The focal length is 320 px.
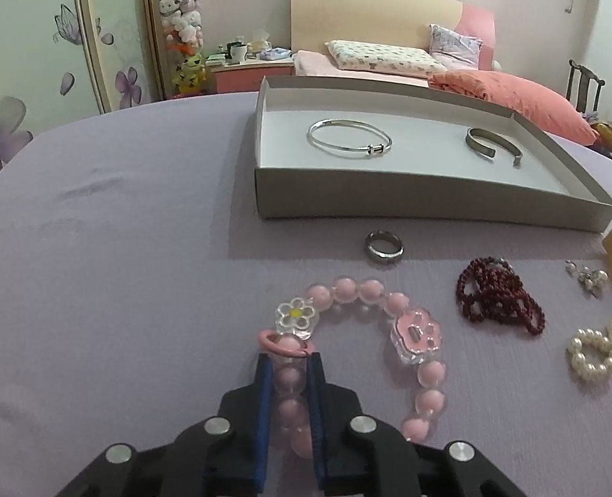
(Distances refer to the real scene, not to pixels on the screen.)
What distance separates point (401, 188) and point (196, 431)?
16.0cm

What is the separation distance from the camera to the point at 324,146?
0.259 m

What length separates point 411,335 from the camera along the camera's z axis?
0.130m

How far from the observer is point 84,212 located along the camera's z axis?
0.652 feet

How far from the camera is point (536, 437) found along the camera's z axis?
10.0 centimetres

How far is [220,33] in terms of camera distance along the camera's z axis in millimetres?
1689

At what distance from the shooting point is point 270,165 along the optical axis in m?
0.233

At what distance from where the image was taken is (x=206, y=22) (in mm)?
1617

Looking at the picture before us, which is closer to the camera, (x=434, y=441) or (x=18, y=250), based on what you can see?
(x=434, y=441)

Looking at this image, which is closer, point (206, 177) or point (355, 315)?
point (355, 315)

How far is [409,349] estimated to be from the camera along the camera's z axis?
0.125 metres

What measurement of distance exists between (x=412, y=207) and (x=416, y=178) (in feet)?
0.072

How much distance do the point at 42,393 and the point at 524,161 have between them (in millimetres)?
449

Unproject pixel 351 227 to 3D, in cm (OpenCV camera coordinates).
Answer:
(2.7, -1.3, 18.9)

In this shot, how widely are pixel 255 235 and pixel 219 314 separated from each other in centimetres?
5.5

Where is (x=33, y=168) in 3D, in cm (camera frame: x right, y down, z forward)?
(-30.8, -10.4, 26.3)

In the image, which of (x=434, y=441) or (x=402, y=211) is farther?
(x=402, y=211)

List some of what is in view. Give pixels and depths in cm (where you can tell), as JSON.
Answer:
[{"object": "silver bangle", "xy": [349, 138]}, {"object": "steel ring", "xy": [384, 247]}, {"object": "pearl bracelet", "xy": [601, 348]}, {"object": "grey tray", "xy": [422, 190], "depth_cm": 18.0}, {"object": "dark red bead bracelet", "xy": [497, 302]}, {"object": "grey cuff", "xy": [492, 144]}]
